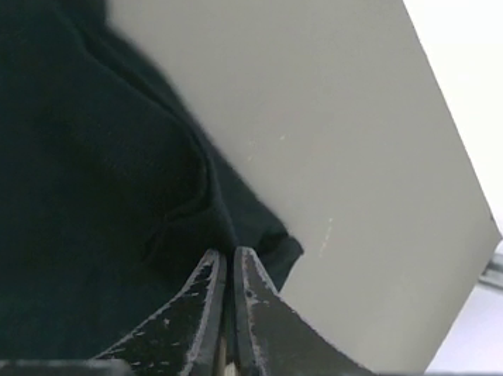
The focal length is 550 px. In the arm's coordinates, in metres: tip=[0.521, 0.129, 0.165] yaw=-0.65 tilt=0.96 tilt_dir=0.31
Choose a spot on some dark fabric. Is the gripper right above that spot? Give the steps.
Dark fabric: at (10, 189)
Where the gripper would land: (43, 195)
Error right in the picture ~ -0.014 m
Error up in the picture ~ 0.004 m
Picture right, in the arm's axes = (cos(yaw), sin(yaw)) = (cos(-0.65), sin(-0.65)) = (0.796, -0.605)
Picture up, in the arm's axes = (-sin(yaw), cos(yaw)) = (0.605, 0.796)
Move = error right * picture right + error up * picture up = -0.014 * (0.796, -0.605) + 0.004 * (0.605, 0.796) = (-0.009, 0.012) m
Goal = tip + move = (0.521, 0.129) + (-0.009, 0.012) = (0.512, 0.141) m
Length of the move = sqrt((-0.009)**2 + 0.012**2) = 0.015 m
Lined up (within 0.02 m)? 0.015 < 0.02, so yes
